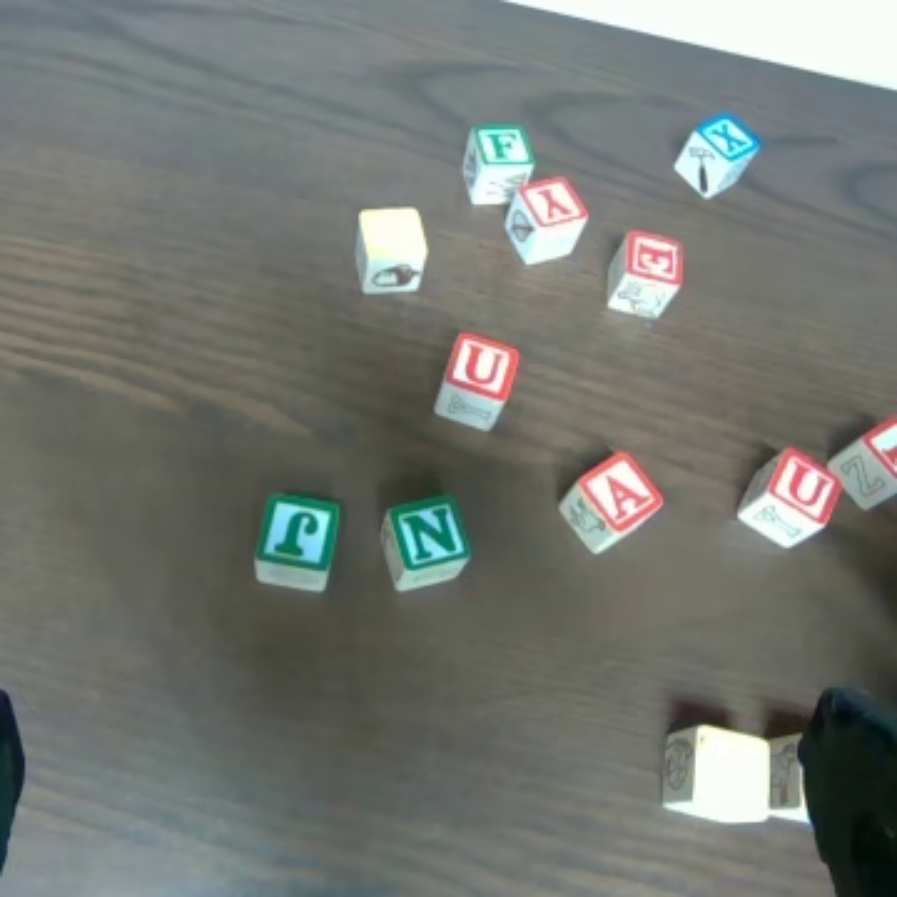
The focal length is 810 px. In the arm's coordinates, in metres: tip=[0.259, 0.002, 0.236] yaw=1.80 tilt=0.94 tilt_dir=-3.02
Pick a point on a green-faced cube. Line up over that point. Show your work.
Green-faced cube: at (295, 546)
Spot straight below the gripper: (306, 824)
Error right in the image ≈ -0.012 m
Error up in the image ≈ 0.100 m
Image right, in the arm's axes = (cos(yaw), sin(yaw)) = (cos(1.80), sin(1.80)) = (-0.227, 0.974)
Image up, in the arm's axes = (-sin(yaw), cos(yaw)) = (-0.974, -0.227)
Move = error right · image right + error up · image up = -0.012 · (-0.227, 0.974) + 0.100 · (-0.974, -0.227) = (-0.095, -0.034) m
Target = tip + move = (0.259, 0.002) + (-0.095, -0.034) = (0.164, -0.032) m
Distance to move = √((-0.095)² + (-0.034)²) = 0.101 m
Lined up already (within 0.02 m)? 0.101 ≥ 0.02, so no
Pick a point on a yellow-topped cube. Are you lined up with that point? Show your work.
Yellow-topped cube: at (389, 247)
Spot straight below the gripper: (306, 824)
Error right in the image ≈ 0.024 m
Error up in the image ≈ 0.257 m
Image right, in the arm's axes = (cos(yaw), sin(yaw)) = (cos(1.80), sin(1.80)) = (-0.227, 0.974)
Image up, in the arm's axes = (-sin(yaw), cos(yaw)) = (-0.974, -0.227)
Move = error right · image right + error up · image up = 0.024 · (-0.227, 0.974) + 0.257 · (-0.974, -0.227) = (-0.256, -0.035) m
Target = tip + move = (0.259, 0.002) + (-0.256, -0.035) = (0.003, -0.033) m
Distance to move = √((-0.256)² + (-0.035)²) = 0.258 m
Lined up (within 0.02 m)? 0.258 ≥ 0.02, so no
